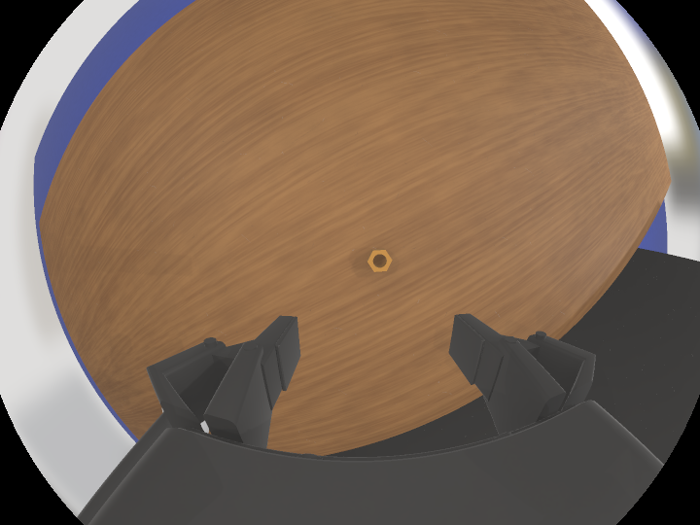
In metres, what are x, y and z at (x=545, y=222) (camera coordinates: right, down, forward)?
(0.231, -0.048, 0.204)

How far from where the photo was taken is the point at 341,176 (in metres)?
0.202

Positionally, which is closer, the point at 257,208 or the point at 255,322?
the point at 257,208

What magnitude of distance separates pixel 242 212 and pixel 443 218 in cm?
19.5

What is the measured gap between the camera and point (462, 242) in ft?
0.690

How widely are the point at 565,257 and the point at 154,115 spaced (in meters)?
0.571

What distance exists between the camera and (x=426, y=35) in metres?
0.168

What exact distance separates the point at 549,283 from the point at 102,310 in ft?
2.270

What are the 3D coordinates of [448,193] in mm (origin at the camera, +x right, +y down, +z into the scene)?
(94, -66, 203)

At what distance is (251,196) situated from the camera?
206 millimetres

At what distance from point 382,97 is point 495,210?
0.161m

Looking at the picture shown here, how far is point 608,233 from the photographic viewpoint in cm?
20.1

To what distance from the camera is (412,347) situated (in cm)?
23.0

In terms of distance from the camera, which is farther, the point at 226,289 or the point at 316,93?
the point at 226,289

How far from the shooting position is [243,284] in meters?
0.221

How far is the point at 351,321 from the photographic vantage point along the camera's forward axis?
225 mm

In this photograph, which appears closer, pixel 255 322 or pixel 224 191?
pixel 224 191
